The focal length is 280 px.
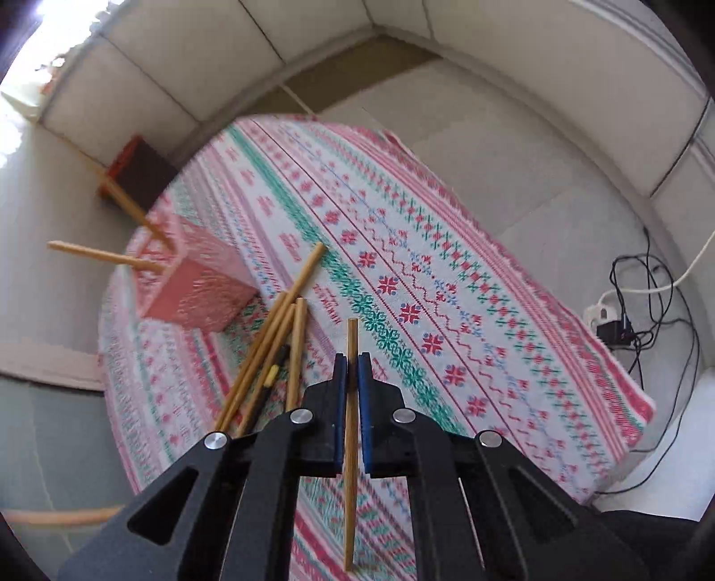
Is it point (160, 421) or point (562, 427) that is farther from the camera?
point (160, 421)

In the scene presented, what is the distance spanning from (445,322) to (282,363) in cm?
13.9

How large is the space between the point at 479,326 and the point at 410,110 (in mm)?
660

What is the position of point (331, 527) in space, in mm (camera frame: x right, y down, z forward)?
(-18, 199, 173)

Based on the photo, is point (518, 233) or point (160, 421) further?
point (518, 233)

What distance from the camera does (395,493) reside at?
16.8 centimetres

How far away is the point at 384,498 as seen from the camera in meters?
0.169

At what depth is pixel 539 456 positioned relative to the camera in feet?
0.458

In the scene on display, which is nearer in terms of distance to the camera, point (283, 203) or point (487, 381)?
point (487, 381)

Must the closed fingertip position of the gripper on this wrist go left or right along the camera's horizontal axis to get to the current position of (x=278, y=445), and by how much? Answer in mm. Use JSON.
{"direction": "left", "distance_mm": 20}

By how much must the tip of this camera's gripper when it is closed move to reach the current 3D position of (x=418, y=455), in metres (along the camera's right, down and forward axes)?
(0.015, 0.003, -0.071)

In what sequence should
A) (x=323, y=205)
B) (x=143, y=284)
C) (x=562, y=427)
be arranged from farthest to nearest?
(x=323, y=205) > (x=143, y=284) > (x=562, y=427)

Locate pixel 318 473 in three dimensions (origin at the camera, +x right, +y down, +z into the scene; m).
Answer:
(-0.009, 0.047, 0.062)

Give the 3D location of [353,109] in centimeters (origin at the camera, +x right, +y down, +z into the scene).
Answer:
(0.2, -53.6, 66.4)

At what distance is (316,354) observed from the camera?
221mm

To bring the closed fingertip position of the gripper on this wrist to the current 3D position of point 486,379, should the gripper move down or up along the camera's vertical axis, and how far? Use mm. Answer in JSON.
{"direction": "down", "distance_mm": 23}

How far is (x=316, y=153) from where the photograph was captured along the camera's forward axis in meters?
0.287

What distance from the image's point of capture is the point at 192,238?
195mm

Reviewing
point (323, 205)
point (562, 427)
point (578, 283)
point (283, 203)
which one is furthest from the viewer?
point (578, 283)

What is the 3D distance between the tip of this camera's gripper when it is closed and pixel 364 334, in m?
0.083

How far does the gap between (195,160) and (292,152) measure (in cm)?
20.7

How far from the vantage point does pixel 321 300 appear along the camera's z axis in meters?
0.232

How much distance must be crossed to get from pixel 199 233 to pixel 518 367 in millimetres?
282

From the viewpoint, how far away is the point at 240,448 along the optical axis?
0.066 m

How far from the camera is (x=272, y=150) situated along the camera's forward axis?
1.042 ft

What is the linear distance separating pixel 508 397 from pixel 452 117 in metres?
0.658

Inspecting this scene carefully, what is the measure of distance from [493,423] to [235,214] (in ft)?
1.108
